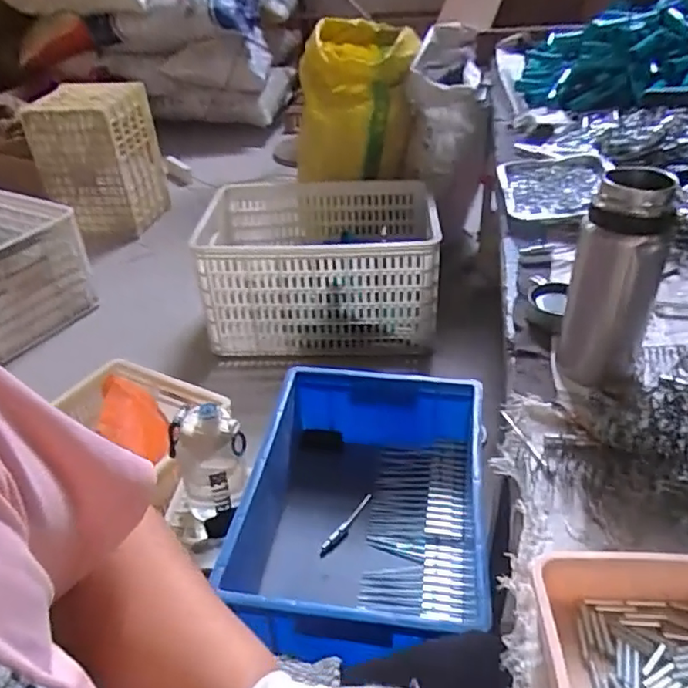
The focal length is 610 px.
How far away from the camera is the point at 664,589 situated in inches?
16.71

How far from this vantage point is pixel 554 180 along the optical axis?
1.077m

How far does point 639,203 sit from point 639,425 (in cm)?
19.6

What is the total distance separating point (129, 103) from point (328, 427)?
1858 millimetres

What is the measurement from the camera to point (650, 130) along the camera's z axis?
1.160 metres

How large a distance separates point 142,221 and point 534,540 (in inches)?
91.46

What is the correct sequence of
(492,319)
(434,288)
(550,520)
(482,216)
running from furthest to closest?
(482,216) > (492,319) > (434,288) > (550,520)

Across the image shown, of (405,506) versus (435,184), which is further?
(435,184)

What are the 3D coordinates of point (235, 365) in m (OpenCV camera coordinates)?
(-0.301, 0.059, 1.684)

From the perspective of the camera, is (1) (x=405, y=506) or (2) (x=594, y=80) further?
(2) (x=594, y=80)

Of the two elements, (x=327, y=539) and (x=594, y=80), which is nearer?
(x=327, y=539)

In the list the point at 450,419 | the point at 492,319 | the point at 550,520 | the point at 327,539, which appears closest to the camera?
the point at 550,520

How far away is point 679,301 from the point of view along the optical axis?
0.752 m

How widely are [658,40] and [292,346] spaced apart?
110.6 cm

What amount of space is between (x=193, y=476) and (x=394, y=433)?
1.058 feet

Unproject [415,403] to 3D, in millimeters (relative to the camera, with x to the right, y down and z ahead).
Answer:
(112, 94, 953)

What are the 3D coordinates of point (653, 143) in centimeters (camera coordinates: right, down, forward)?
(56.4, -36.5, 110.4)

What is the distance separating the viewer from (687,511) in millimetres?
471

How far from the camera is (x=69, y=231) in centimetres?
186.5

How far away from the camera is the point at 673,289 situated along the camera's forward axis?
787 millimetres

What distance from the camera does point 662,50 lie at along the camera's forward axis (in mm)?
1245

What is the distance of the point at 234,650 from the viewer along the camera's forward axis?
0.311 metres

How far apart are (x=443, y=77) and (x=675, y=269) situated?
144.6 centimetres
